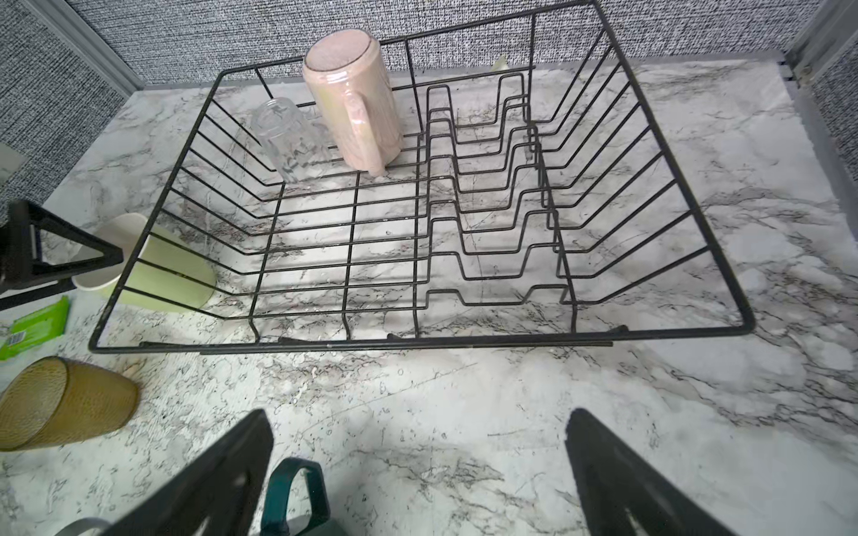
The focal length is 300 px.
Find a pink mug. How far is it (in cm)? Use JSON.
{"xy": [346, 79], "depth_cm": 28.8}
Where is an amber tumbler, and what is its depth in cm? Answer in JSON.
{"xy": [67, 400], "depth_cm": 26.5}
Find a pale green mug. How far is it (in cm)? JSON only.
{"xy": [120, 231], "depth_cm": 32.2}
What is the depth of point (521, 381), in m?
0.274
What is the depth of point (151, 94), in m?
0.629
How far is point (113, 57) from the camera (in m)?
0.639
